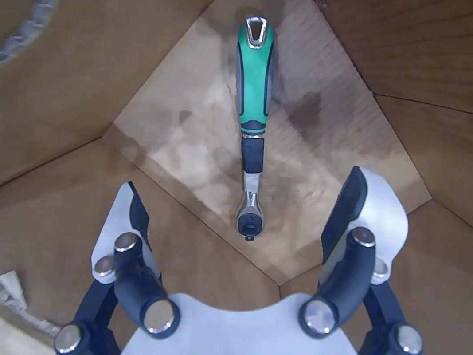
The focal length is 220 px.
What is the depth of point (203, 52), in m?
0.180
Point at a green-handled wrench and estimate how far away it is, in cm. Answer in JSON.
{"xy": [255, 47], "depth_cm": 15.5}
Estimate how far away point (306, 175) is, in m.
0.226
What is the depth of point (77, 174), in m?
0.164
